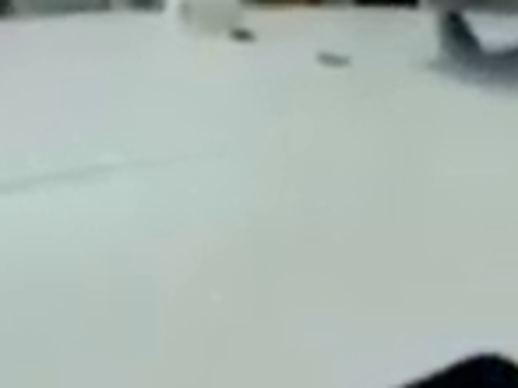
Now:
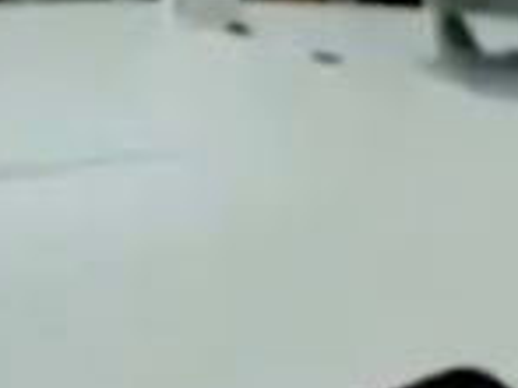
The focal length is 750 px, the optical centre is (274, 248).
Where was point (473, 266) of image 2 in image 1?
[489, 257]
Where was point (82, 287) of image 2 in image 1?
[115, 292]
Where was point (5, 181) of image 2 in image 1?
[29, 192]
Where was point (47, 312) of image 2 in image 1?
[83, 316]
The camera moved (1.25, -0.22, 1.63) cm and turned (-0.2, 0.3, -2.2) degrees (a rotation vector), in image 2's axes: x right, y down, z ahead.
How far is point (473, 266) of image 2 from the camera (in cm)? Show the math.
Match in image 1: (489, 257)
Lens distortion: too large to triangulate
Estimated depth: about 52.8 cm
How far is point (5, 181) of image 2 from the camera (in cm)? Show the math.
Match in image 1: (29, 192)
Lens distortion: too large to triangulate
Estimated depth: about 54.3 cm
